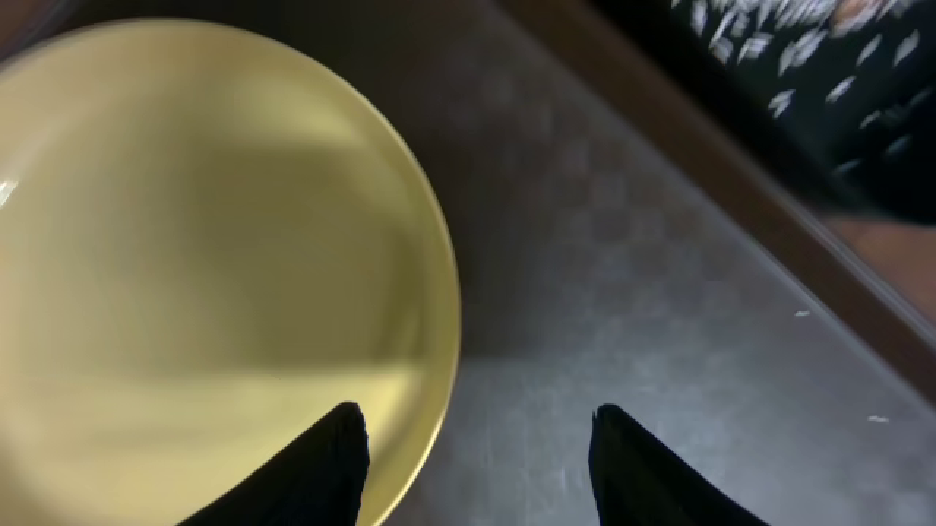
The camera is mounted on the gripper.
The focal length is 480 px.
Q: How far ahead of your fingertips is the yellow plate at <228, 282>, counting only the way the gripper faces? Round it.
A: 8 cm
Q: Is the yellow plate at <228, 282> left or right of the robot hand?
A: left
